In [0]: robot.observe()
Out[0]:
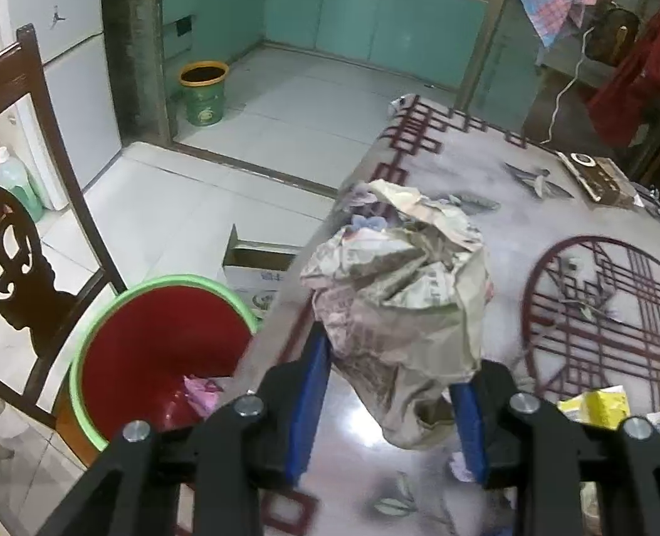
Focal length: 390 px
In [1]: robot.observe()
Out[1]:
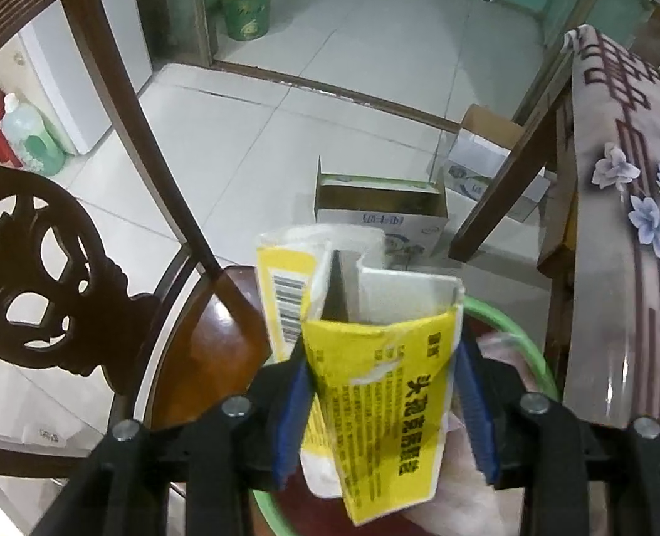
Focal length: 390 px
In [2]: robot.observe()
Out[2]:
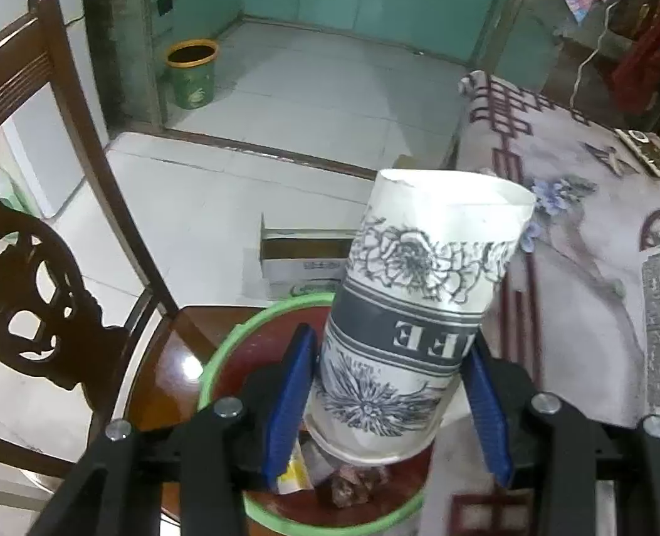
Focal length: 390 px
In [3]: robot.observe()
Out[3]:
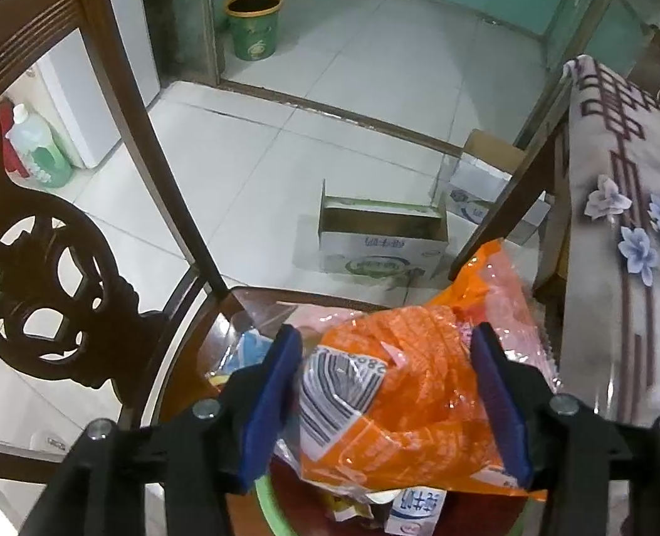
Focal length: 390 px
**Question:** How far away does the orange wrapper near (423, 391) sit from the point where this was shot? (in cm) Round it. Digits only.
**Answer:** 11

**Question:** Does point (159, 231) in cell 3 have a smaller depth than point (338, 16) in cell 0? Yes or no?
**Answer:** yes

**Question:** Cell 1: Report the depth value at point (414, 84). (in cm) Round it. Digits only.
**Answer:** 138

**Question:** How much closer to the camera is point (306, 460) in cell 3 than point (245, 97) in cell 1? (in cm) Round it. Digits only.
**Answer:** 120

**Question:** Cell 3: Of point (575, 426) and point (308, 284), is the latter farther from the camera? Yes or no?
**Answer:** yes

